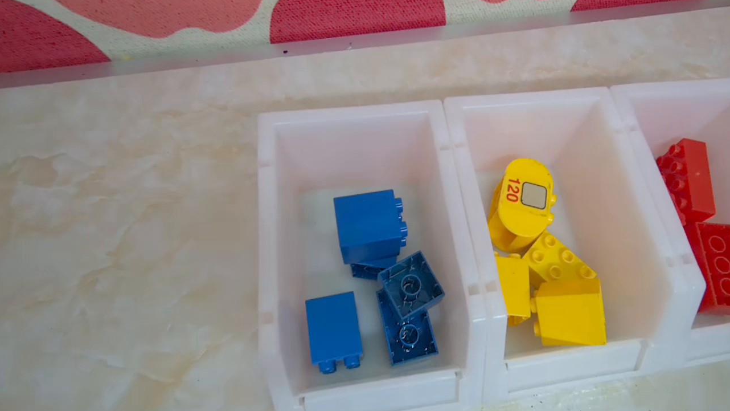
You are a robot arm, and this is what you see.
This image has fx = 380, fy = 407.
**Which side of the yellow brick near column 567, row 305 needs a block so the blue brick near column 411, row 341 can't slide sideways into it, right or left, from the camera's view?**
Left

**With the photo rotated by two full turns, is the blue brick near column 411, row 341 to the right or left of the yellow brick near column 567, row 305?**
Left

